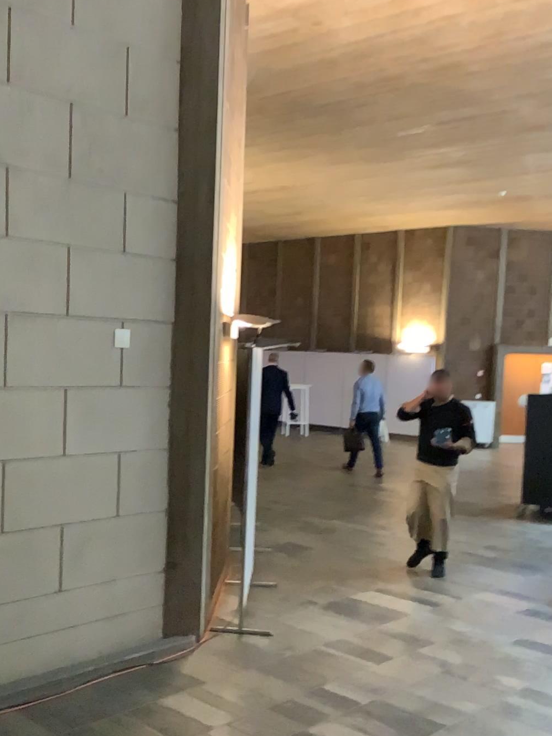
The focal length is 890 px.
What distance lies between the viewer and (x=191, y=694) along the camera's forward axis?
15.5ft

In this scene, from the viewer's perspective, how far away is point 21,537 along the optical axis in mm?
4777

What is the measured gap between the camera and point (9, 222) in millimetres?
4680

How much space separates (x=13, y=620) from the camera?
474 cm

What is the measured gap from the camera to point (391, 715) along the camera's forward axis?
4.58 meters

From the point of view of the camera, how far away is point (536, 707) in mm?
4801

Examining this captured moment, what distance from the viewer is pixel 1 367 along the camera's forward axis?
4.68 m
